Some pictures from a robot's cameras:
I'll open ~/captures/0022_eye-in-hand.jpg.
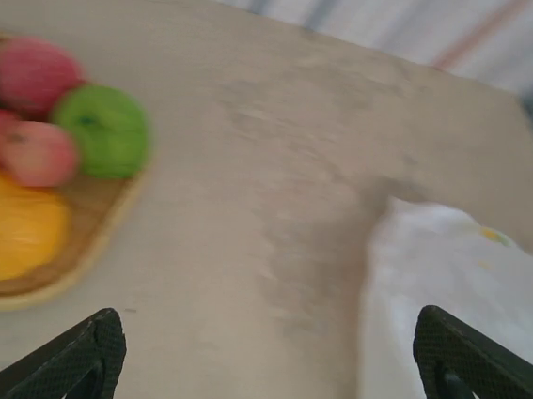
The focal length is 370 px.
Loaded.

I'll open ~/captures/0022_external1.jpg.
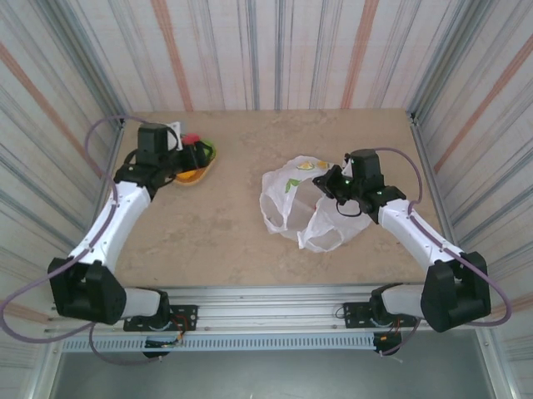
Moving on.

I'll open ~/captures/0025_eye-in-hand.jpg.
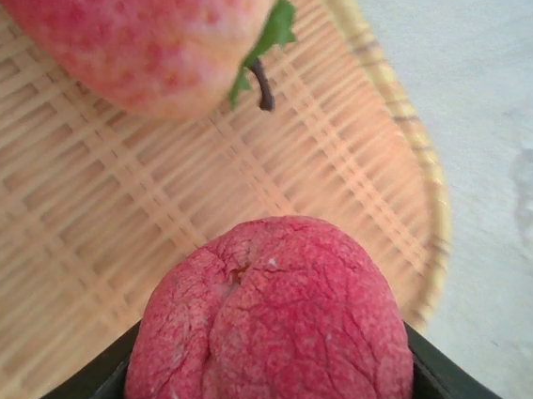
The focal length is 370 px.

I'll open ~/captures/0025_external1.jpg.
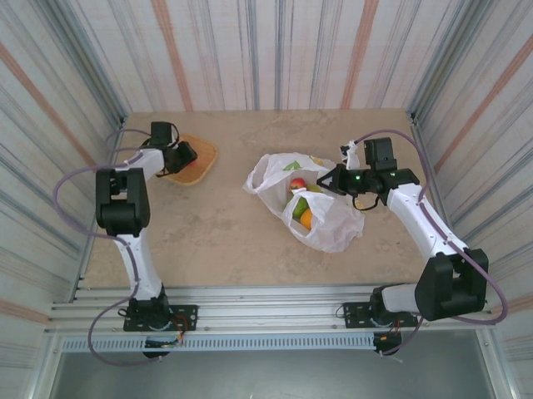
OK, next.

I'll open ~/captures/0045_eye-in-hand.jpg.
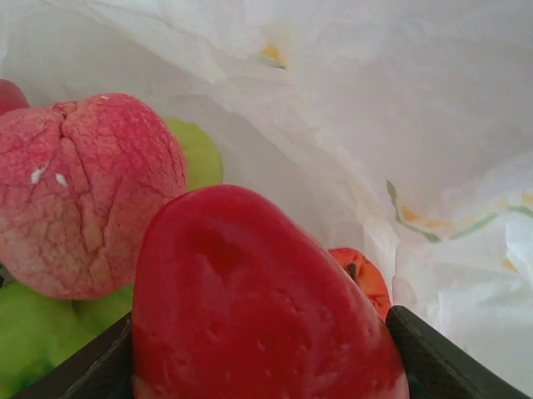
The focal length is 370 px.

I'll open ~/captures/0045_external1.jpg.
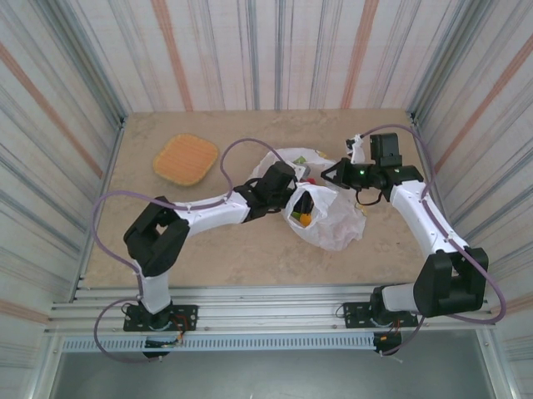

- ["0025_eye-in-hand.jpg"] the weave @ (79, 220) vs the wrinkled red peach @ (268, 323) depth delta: 39 millimeters
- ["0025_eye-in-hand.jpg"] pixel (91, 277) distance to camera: 106 millimeters
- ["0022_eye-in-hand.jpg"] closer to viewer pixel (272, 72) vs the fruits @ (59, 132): the fruits @ (59, 132)
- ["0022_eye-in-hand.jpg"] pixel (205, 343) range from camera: 310 millimeters
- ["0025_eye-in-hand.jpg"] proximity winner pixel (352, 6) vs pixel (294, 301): pixel (294, 301)
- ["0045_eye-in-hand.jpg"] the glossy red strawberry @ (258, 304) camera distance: 75 millimeters
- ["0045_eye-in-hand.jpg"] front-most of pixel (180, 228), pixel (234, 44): pixel (180, 228)
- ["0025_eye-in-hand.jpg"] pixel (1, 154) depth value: 95 millimeters
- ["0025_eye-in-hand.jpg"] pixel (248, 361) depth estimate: 64 millimeters
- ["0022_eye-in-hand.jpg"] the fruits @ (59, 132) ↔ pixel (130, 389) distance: 194 millimeters
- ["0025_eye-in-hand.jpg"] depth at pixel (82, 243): 105 millimeters
